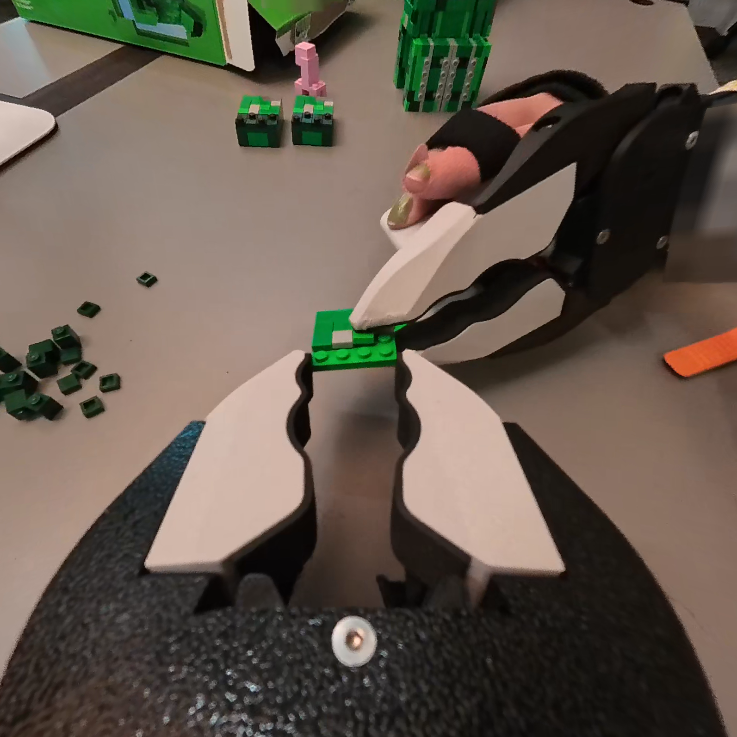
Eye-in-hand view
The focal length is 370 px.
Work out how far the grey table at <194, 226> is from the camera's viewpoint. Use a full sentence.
The z-distance from the camera to the grey table at <194, 226> is 9.7 inches.

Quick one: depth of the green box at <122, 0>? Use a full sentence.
In camera coordinates, the green box at <122, 0> has a depth of 14.2 inches.

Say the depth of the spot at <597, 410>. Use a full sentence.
The camera's distance to the spot at <597, 410> comes out to 7.6 inches.

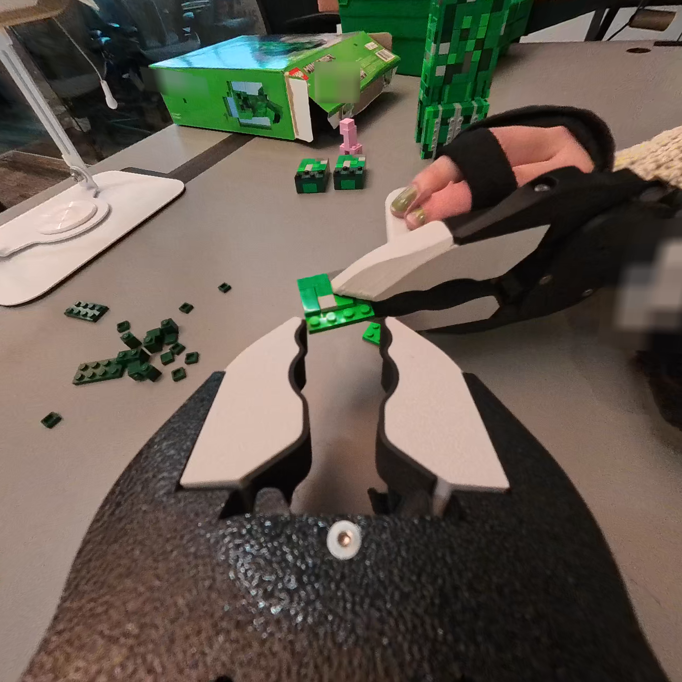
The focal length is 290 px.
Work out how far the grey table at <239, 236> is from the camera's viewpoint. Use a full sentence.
The z-distance from the camera to the grey table at <239, 236> is 11.3 inches.

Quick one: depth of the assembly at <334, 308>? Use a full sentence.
In camera coordinates, the assembly at <334, 308> has a depth of 5.4 inches.

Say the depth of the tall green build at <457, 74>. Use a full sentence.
The camera's distance to the tall green build at <457, 74> comes out to 11.7 inches.

